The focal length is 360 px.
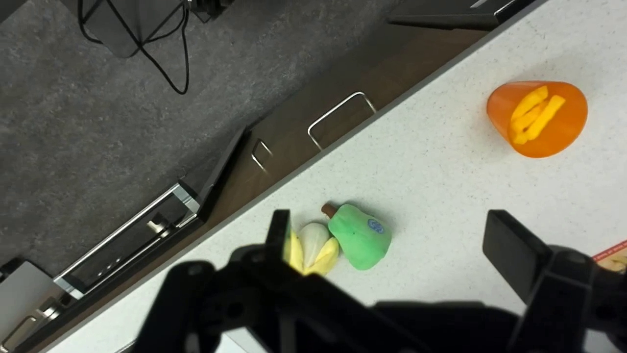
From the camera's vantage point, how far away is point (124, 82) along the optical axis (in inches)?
51.50

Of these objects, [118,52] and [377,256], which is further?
[118,52]

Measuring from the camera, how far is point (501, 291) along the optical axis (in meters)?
0.549

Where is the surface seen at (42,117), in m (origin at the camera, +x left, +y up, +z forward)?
(1.030, 0.223, 1.363)

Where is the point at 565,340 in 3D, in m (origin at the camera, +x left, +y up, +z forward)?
(-0.051, -0.034, 0.074)

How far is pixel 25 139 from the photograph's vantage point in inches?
55.00

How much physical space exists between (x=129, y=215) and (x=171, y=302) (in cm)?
165.2

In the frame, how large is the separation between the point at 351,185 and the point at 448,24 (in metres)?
0.352

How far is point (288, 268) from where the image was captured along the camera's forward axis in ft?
0.363

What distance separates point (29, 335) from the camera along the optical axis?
2.748 feet

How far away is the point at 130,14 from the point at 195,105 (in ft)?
2.827

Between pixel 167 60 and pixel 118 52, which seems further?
pixel 167 60

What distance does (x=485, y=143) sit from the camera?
44.8 cm

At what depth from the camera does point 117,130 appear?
1.387 meters

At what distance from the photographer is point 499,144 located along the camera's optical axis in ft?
1.472

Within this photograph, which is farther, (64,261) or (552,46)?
(64,261)

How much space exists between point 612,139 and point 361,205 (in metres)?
0.318
